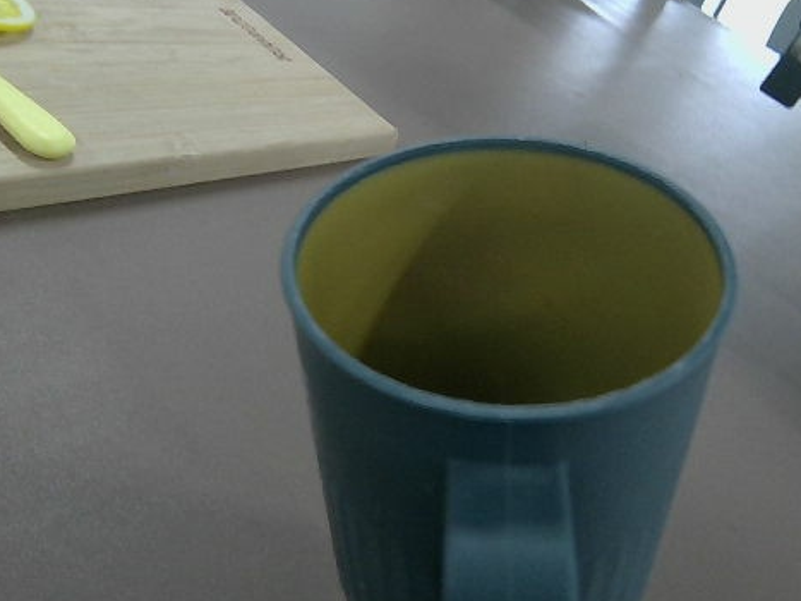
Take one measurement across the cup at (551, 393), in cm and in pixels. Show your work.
Actual span ≈ 6.1 cm
Edges: (307, 393), (702, 393)
Span in the image = 702 − 307 = 395 px
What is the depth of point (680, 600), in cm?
28.6
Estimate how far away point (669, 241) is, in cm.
14.3
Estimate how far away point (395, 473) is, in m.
0.119
